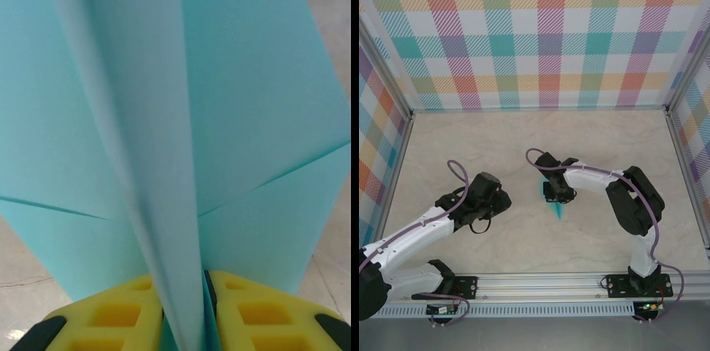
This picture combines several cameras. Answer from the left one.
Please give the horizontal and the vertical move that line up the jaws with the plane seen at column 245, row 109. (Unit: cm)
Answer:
Correction is 1.5cm right and 5.5cm up.
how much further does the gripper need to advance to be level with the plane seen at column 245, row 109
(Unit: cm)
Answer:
Around 0.8cm forward.
